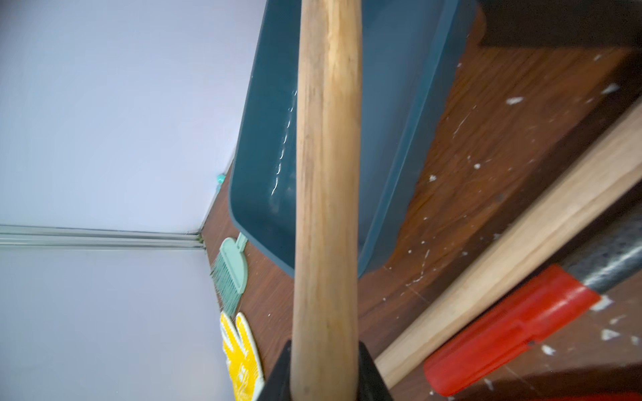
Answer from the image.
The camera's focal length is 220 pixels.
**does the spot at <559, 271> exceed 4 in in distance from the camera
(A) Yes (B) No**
A

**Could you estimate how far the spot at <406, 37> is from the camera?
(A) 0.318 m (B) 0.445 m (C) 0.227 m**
C

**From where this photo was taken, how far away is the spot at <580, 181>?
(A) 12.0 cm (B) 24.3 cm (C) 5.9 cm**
A

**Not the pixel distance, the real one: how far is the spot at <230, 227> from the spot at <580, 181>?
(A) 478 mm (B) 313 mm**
A

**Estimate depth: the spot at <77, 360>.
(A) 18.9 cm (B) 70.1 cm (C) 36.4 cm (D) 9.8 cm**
C

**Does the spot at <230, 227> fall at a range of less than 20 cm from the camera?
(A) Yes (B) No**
B

